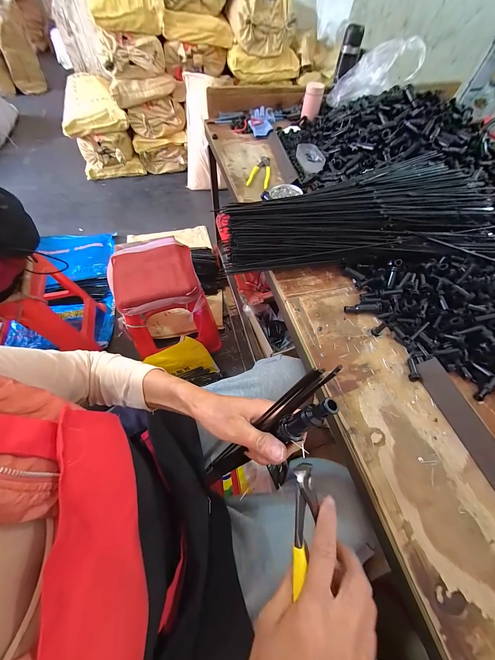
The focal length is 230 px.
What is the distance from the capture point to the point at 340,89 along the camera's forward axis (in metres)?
0.800

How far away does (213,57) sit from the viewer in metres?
1.517

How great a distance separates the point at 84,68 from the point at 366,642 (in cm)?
300.8

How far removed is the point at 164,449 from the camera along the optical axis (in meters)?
0.413

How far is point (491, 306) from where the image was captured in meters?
0.409

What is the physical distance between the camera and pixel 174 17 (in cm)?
134.4

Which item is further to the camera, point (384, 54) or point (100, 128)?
point (100, 128)

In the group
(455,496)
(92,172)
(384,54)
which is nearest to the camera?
(455,496)

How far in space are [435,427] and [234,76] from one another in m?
2.221

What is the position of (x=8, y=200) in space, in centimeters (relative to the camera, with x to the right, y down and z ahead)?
(-71.3, -38.7, 69.7)

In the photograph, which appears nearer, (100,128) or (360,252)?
(360,252)

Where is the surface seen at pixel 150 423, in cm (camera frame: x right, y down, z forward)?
(-17.5, 16.8, 42.2)

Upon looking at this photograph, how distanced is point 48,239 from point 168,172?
1054mm

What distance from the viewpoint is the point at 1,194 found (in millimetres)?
710

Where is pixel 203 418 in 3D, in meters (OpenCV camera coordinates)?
(-0.050, 0.101, 0.265)

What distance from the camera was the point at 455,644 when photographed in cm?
24.5

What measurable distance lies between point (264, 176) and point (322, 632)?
879 millimetres

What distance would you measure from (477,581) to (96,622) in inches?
15.70

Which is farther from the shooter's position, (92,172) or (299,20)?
(92,172)

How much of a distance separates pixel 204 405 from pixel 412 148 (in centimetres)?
83.4

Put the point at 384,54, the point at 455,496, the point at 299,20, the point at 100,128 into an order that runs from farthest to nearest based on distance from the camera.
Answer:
1. the point at 100,128
2. the point at 299,20
3. the point at 384,54
4. the point at 455,496

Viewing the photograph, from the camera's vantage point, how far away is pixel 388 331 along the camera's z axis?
44.5 centimetres

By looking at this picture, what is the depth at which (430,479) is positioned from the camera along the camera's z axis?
32.5 centimetres
